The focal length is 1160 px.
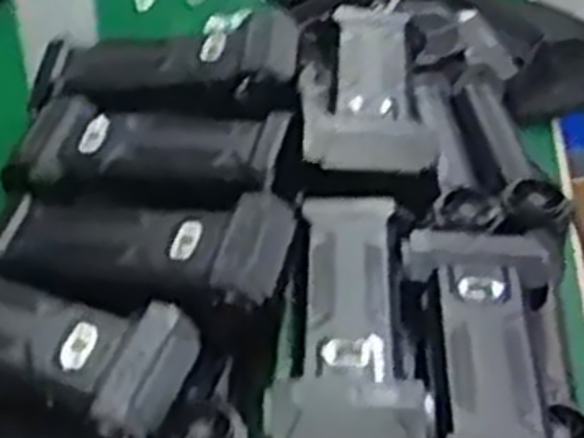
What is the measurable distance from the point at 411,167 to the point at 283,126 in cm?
7.2

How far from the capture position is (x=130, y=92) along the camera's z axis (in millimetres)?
681

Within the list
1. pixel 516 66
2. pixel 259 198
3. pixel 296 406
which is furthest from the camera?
pixel 516 66

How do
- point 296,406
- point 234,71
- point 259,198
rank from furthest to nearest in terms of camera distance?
point 234,71, point 259,198, point 296,406

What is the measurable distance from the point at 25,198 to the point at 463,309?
0.235 meters

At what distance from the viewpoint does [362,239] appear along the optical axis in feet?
1.898

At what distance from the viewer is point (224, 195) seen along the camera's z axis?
0.593 m

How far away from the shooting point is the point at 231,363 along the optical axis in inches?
21.88

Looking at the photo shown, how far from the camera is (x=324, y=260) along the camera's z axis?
1.836 feet

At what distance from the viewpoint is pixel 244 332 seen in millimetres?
577

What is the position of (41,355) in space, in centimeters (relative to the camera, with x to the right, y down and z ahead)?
(-11.2, 6.1, 51.4)

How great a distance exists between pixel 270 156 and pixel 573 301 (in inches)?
7.32

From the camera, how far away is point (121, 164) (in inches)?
24.57

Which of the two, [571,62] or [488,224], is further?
[571,62]

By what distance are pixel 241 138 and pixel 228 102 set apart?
74 millimetres

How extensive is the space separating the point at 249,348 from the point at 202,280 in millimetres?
57

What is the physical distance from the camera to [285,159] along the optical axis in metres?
0.619

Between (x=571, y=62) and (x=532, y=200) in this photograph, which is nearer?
(x=532, y=200)

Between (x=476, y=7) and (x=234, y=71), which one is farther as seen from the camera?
(x=476, y=7)

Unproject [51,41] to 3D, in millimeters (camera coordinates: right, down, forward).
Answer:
(-148, -109, 710)

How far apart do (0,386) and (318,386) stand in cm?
14.4

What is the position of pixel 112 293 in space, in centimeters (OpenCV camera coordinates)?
(-8.7, 3.6, 55.6)

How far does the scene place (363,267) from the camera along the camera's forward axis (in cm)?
56.5
